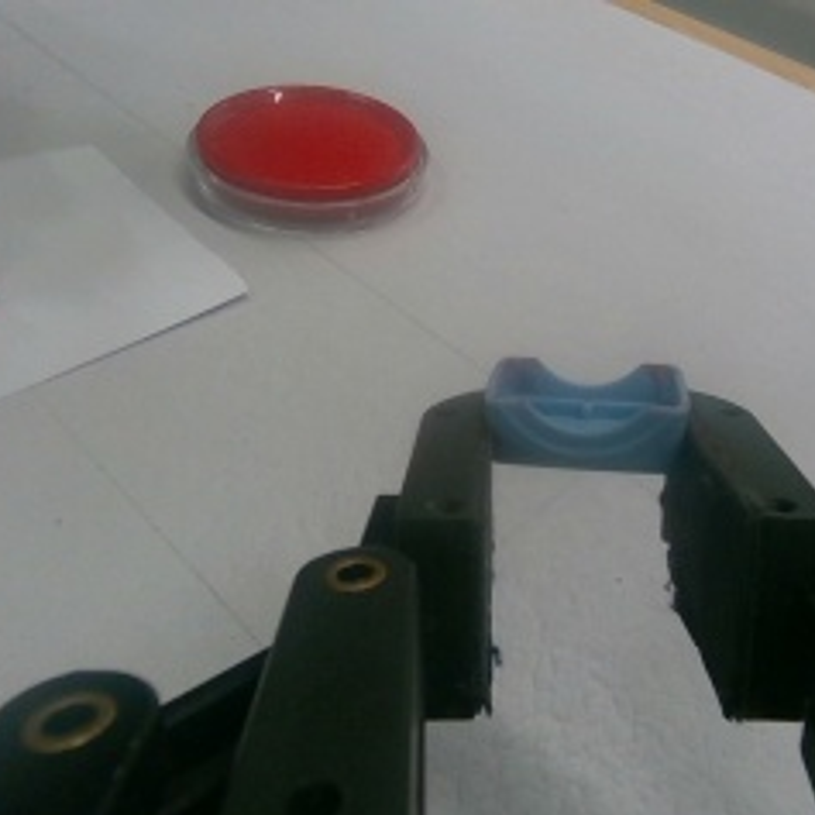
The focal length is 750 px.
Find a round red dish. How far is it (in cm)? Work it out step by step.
Position in the image: (304, 149)
Endpoints: (194, 156), (424, 156)
Size in pixels = 424 - 194 = 230 px
Real size ≈ 7.5 cm
Distance = focal length * real size / size in pixels = 750 * 7.5 / 230 = 24.5 cm
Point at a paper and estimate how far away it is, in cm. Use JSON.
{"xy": [98, 273], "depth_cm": 21.4}
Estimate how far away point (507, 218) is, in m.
0.266
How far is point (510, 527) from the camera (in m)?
0.174
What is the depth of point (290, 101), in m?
0.272
